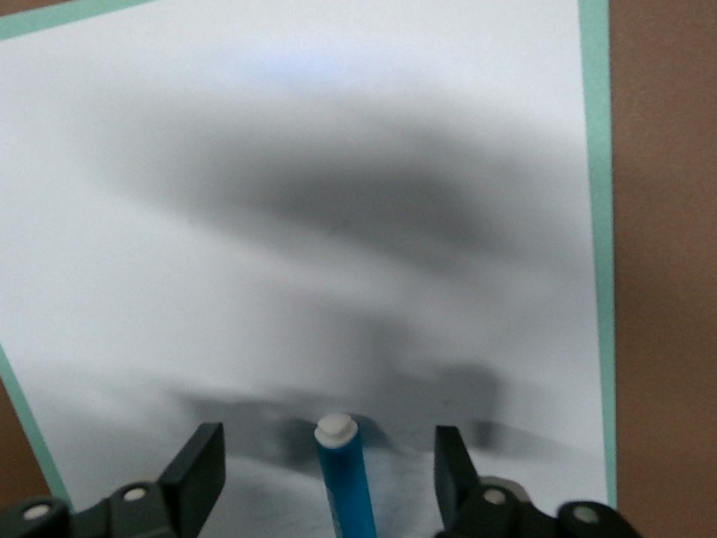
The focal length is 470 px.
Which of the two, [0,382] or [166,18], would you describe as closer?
[166,18]

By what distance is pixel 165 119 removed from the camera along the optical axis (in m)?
0.145

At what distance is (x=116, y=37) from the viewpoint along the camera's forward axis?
5.49 inches

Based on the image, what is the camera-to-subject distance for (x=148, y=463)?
0.595 ft

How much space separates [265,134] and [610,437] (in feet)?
0.515

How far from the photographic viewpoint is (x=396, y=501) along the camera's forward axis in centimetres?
17.6

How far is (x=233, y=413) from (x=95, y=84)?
119 millimetres

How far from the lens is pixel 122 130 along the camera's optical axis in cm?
14.7

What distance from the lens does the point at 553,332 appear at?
153 mm

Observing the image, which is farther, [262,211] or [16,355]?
[16,355]

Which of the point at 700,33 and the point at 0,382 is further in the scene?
the point at 0,382

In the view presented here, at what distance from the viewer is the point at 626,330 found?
152 millimetres

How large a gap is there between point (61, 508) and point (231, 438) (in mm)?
73

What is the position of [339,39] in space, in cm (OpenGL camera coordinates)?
(-0.5, 6.6, -13.4)

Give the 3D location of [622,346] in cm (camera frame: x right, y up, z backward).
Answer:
(8.9, -2.6, -15.4)

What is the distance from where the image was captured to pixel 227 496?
0.182 metres

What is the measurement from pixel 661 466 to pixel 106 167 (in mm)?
218

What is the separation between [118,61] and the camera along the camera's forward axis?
0.463 feet

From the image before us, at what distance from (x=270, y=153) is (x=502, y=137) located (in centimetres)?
7.0

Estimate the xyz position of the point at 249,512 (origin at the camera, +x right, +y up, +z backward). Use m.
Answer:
(-0.043, -0.097, -0.184)
